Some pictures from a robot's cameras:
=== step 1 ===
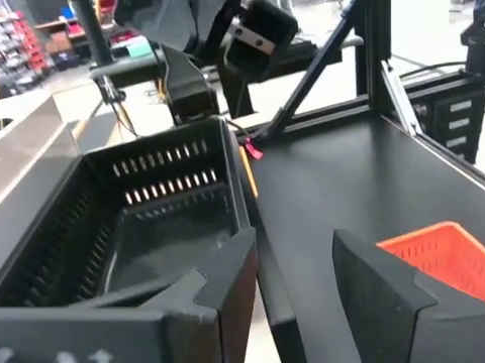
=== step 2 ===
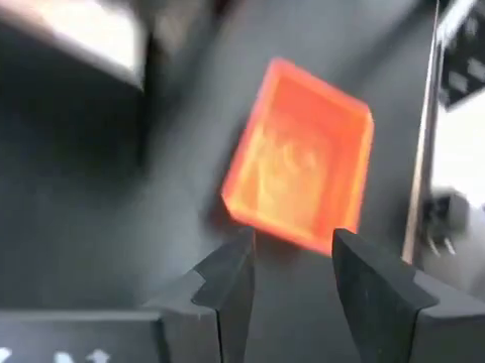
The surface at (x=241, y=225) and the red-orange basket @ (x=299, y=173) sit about 9 cm from each other.
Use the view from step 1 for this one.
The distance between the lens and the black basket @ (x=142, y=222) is 26 cm.
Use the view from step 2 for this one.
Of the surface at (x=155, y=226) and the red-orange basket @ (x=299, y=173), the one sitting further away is the red-orange basket @ (x=299, y=173).
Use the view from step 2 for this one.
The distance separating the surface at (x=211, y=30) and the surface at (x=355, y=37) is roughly 20 cm.
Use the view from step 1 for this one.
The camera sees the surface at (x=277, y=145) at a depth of 62 cm.
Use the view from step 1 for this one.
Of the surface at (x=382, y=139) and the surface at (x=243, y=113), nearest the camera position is the surface at (x=382, y=139).
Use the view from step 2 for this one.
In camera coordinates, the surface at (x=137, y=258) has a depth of 28 cm.
